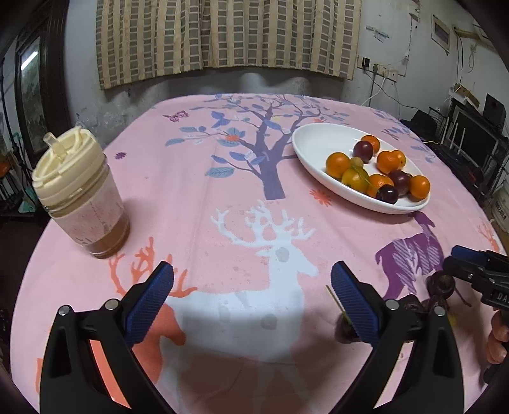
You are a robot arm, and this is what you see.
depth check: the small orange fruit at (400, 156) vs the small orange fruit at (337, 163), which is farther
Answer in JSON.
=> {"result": "small orange fruit at (400, 156)"}
